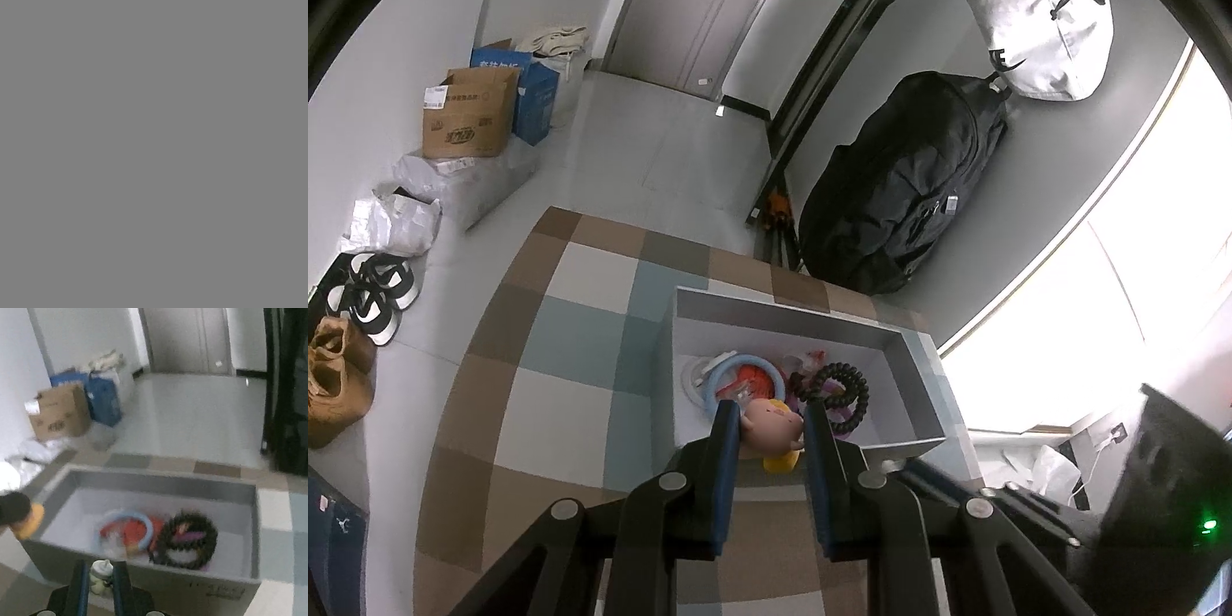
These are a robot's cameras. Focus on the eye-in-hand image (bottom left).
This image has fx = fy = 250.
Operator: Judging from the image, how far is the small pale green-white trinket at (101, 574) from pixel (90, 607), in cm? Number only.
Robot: 9.7
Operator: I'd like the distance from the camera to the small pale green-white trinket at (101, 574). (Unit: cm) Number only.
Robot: 10.9
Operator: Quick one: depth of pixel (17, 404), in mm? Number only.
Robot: 1089
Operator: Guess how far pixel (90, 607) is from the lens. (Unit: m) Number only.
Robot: 0.176
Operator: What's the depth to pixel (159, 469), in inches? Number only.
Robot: 13.4
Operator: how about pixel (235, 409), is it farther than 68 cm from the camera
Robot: Yep
